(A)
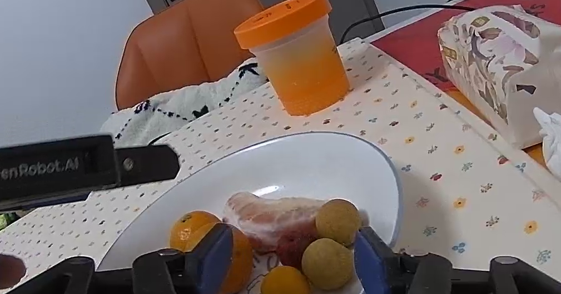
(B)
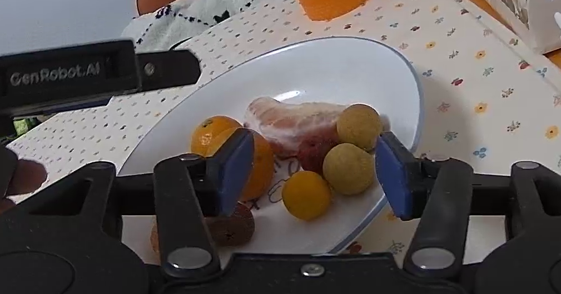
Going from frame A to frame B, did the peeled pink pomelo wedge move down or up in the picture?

up

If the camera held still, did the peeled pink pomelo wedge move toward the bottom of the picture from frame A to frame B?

no

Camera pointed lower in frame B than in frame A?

yes

